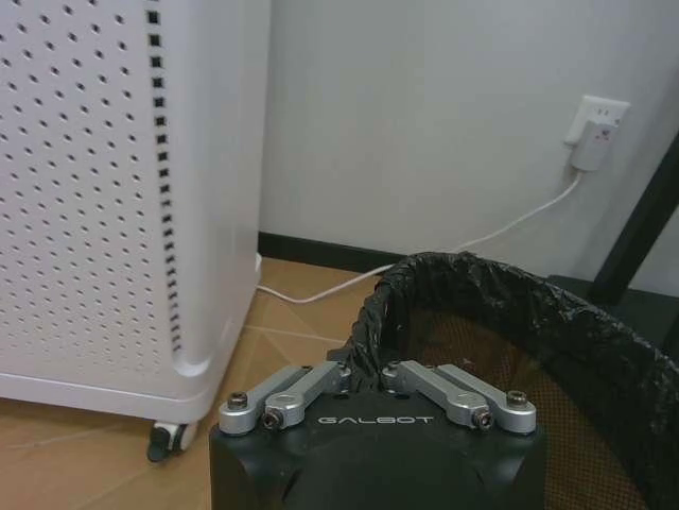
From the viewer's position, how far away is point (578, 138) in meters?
0.750

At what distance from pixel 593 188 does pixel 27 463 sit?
0.990m

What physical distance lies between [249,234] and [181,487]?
0.326 metres

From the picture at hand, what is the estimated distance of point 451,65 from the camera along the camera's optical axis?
0.713m

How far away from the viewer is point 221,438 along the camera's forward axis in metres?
0.139

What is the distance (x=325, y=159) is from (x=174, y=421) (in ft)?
1.748

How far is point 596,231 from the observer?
0.850m

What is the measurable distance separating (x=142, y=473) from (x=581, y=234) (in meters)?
0.875

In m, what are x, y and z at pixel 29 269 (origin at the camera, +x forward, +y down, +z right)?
(0.388, 0.008, -0.290)

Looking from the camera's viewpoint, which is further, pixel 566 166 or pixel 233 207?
pixel 566 166

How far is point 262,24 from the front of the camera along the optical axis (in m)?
0.476

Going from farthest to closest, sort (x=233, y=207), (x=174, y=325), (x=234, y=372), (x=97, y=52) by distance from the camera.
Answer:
(x=234, y=372), (x=233, y=207), (x=174, y=325), (x=97, y=52)

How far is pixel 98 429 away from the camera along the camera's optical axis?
1.739 feet

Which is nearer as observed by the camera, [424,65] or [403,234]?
[424,65]

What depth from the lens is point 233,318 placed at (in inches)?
22.45

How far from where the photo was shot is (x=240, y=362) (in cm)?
66.5

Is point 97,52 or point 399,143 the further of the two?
point 399,143

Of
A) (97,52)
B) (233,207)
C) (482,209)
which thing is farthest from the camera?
(482,209)

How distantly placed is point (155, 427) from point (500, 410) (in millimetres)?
467

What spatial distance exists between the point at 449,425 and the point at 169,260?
320 mm

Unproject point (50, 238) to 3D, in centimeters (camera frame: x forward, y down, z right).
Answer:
(37.1, -2.0, -25.9)

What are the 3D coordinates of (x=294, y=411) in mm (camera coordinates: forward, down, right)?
(139, 50, -15)

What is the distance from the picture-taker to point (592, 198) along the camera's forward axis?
0.816 m
